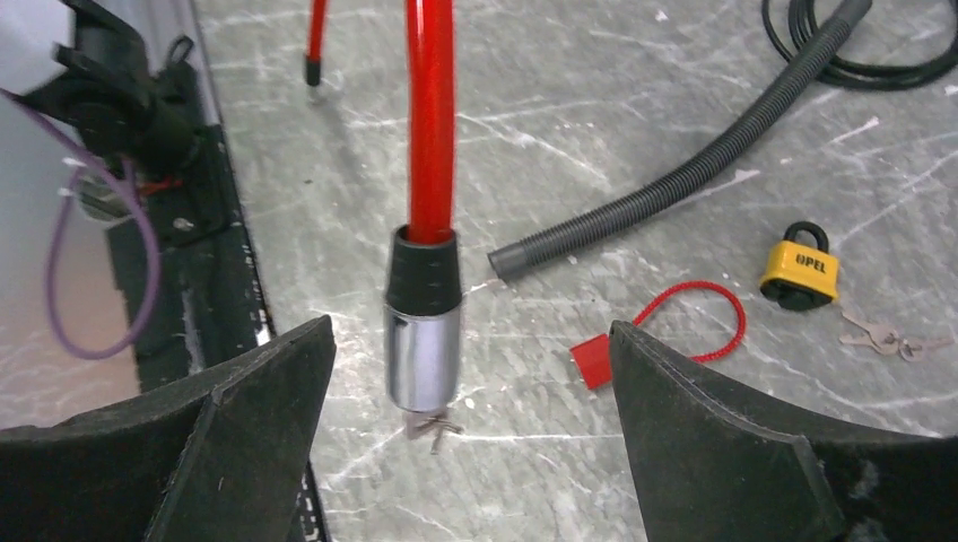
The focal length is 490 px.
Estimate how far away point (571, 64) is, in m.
0.462
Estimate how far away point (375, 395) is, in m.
0.394
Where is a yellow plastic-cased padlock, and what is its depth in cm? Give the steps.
Position in the image: (800, 279)
Edge pixels: (767, 265), (838, 267)
Span in pixels = √((838 - 767)² + (267 - 265)²) = 71 px
Real span ≈ 5.0 cm
Distance from the camera = focal length · real span / span in pixels = 490 · 5.0 / 71 = 34.5 cm
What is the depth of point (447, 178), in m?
0.127
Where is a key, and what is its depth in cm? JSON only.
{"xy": [916, 347], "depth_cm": 35.7}
